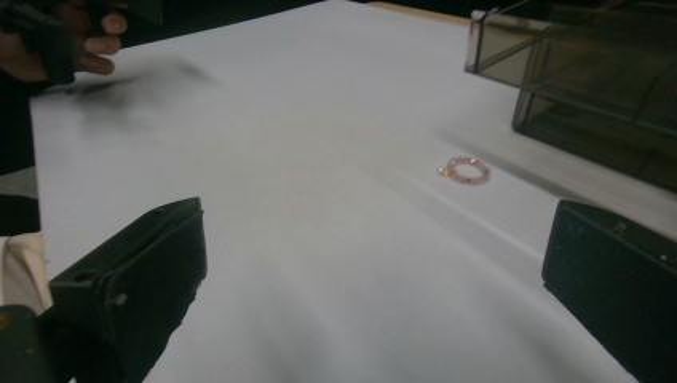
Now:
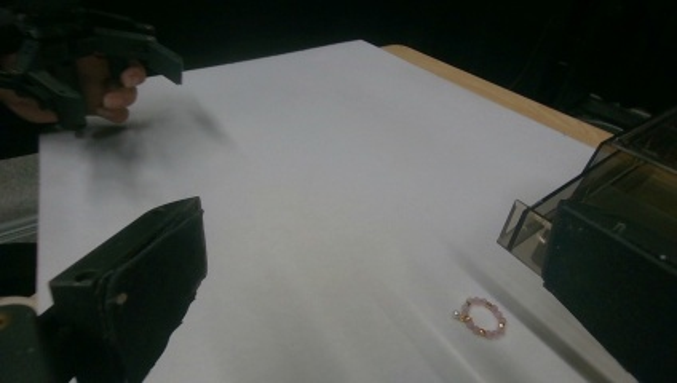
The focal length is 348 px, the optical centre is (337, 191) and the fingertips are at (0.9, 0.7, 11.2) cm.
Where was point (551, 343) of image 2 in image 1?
[534, 181]
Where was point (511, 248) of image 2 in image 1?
[479, 69]
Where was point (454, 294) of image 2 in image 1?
[439, 158]
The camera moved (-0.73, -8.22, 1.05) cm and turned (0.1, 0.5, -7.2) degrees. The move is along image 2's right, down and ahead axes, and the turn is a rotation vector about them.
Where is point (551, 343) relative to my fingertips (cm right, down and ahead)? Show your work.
Same point in image 1: (534, 181)
Lens distortion: small
Corrected for the turn = (534, 181) rotated by (-0.1, -0.5, 7.2) degrees = (530, 206)
Parallax in y = 206 - 343 = -137 px
Pixels from centre = 206 - 191 = 15 px
Depth = (focal length · move down - pixels from centre · move ahead) / parallax = (348 · (-8.22) - 15 · 1.05) / (-137) = (-2860.56 - 15.75) / (-137) = -2876.31 / (-137) = 21.0 cm
Right of the camera ≈ 13.0 cm
Down from the camera ≈ 9.3 cm
Offset = (right, down, depth) - fingertips = (13.0, 9.3, 21.0) - (0.9, 0.7, 11.2) = (12.1, 8.6, 9.8) cm
Would the fingertips close on that exact spot? no
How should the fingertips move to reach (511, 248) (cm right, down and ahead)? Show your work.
Same point in image 1: (479, 69)
Lens distortion: small
Corrected for the turn = (479, 69) rotated by (-0.1, -0.5, 7.2) degrees = (489, 89)
Parallax in y = 89 - 248 = -159 px
Pixels from centre = 89 - 191 = -102 px
Depth = (focal length · move down - pixels from centre · move ahead) / parallax = (348 · (-8.22) - (-102) · 1.05) / (-159) = (-2860.56 - (-107.1)) / (-159) = -2753.46 / (-159) = 17.3 cm
Right of the camera = (x - centre x) · depth / focal length = (511 - 337) · 17.3 / 348 = 8.7 cm
Down from the camera = (y - centre y) · depth / focal length = (248 - 191) · 17.3 / 348 = 2.8 cm
Offset = (right, down, depth) - fingertips = (8.7, 2.8, 17.3) - (0.9, 0.7, 11.2) = (7.8, 2.1, 6.1) cm
Would the fingertips close on that exact spot? no
